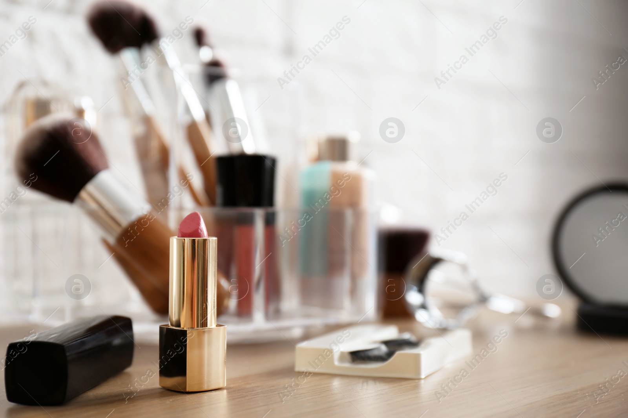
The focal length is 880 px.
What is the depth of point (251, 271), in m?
0.424
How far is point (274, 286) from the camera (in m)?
0.439
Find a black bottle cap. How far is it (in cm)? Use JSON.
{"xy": [67, 360], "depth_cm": 31.3}
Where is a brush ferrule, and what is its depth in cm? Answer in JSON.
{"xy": [233, 115], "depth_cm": 46.2}
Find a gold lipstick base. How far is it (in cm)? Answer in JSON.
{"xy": [192, 358], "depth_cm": 33.0}
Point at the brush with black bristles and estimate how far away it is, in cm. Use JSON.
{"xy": [100, 200], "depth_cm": 39.5}
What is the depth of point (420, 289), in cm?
50.8
